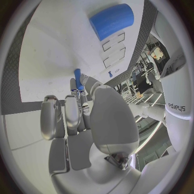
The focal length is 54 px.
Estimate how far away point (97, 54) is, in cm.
12.3
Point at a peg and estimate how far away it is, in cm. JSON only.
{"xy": [77, 79], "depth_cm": 12.8}
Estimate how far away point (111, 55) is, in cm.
12.3
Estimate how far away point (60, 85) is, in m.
0.159
